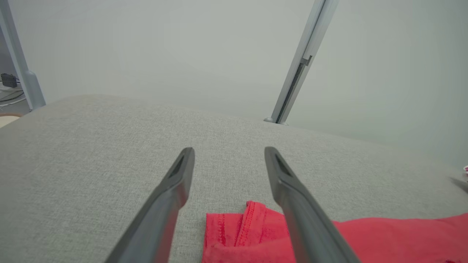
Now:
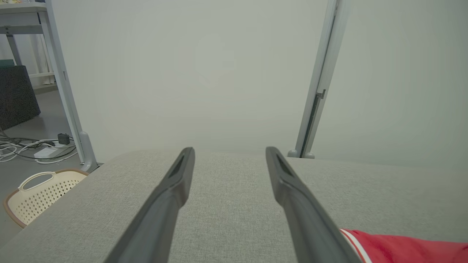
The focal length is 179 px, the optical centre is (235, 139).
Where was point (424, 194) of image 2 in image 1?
[390, 168]
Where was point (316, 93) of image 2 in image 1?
[302, 59]
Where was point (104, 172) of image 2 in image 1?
[42, 112]
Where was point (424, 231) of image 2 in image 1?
[388, 201]
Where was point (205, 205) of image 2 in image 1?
[162, 158]
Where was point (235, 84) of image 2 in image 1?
[216, 34]
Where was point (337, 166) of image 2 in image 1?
[312, 134]
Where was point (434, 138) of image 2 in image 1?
[402, 122]
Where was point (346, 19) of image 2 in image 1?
out of view
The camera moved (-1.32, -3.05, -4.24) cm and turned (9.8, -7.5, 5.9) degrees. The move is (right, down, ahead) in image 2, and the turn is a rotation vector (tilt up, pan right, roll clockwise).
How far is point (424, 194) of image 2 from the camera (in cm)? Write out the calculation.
Same point in image 1: (390, 168)
Lens distortion: too large to triangulate
Estimated depth ≈ 34.3 cm
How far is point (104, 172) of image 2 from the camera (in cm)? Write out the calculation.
Same point in image 1: (42, 112)
Lens distortion: too large to triangulate
Estimated depth ≈ 37.4 cm
